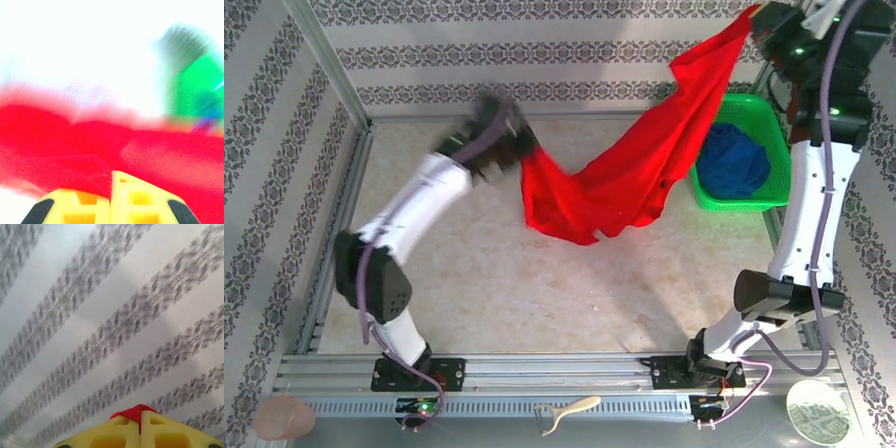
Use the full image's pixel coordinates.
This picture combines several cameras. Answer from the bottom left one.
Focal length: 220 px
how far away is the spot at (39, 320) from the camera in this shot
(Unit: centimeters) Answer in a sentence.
In camera coordinates, the spot at (39, 320) has a depth of 53.6cm.
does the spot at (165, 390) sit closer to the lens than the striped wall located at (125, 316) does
No.
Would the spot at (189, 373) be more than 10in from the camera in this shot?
Yes.
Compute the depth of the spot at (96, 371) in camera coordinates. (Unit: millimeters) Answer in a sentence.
Measured from the camera, the spot at (96, 371) is 597mm away.
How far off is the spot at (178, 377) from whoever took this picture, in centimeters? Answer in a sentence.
The camera is separated from the spot at (178, 377) by 54.6cm.
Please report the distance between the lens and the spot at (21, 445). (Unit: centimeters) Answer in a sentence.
The distance between the lens and the spot at (21, 445) is 90.9cm.
